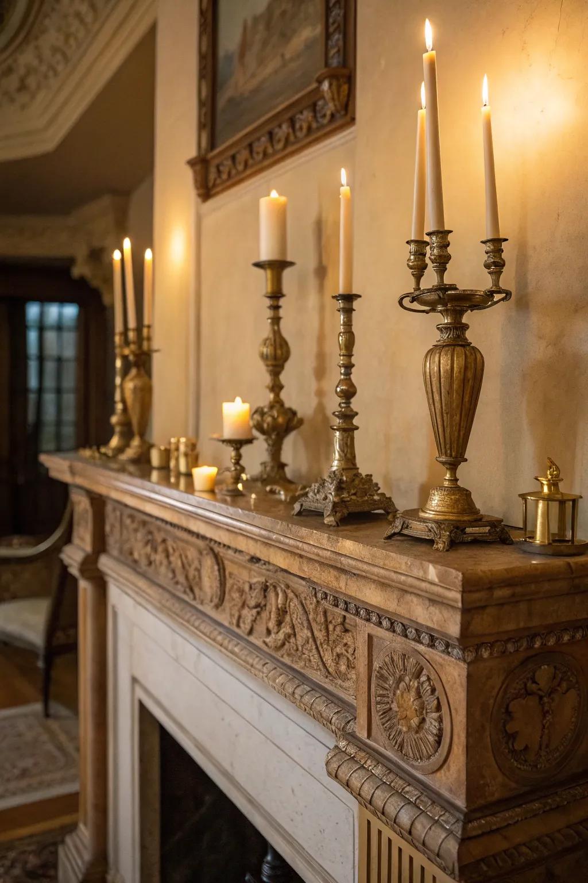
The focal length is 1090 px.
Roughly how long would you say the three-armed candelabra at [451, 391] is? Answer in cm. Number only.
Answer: 41.1
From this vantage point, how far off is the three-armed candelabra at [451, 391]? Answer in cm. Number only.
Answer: 142.1
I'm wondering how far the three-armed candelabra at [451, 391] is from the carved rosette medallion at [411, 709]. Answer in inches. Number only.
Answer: 16.4
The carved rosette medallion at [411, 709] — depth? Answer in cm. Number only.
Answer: 142.0
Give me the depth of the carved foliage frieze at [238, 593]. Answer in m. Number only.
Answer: 1.976
